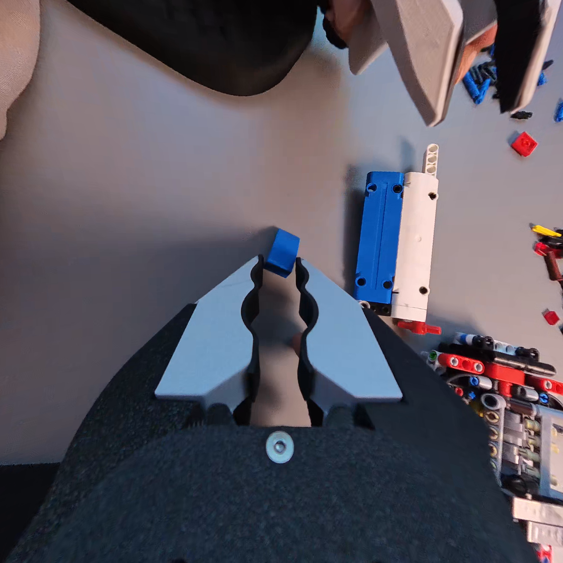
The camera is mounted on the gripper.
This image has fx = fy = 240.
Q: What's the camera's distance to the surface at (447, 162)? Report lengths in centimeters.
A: 19.0
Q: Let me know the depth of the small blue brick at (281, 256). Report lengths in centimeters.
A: 14.8
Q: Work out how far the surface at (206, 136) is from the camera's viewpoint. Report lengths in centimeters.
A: 16.2
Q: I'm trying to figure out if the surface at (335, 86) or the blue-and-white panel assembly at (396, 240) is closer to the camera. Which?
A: blue-and-white panel assembly at (396, 240)
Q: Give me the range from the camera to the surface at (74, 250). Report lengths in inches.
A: 5.5
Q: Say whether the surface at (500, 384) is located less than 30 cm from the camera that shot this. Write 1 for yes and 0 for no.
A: 1
